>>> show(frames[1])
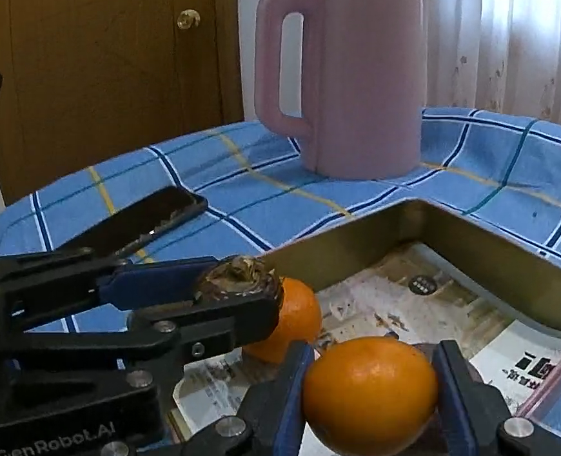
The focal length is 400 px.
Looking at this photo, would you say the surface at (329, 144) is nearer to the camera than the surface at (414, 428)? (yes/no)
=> no
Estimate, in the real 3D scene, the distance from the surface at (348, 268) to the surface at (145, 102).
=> 945 millimeters
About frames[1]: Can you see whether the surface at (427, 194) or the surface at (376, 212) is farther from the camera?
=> the surface at (427, 194)
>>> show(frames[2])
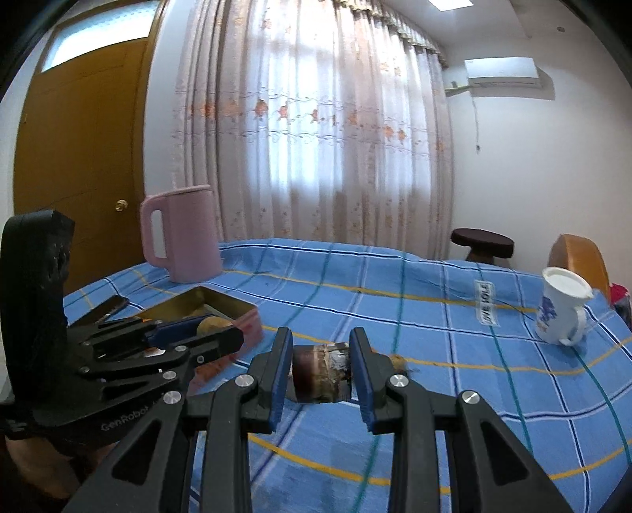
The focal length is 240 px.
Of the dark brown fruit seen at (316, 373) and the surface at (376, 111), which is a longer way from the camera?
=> the surface at (376, 111)
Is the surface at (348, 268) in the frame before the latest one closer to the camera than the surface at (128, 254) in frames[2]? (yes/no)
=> yes
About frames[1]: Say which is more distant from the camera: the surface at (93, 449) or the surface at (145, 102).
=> the surface at (145, 102)
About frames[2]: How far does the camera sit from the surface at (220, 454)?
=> 44 millimeters
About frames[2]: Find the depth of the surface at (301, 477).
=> 136 millimeters
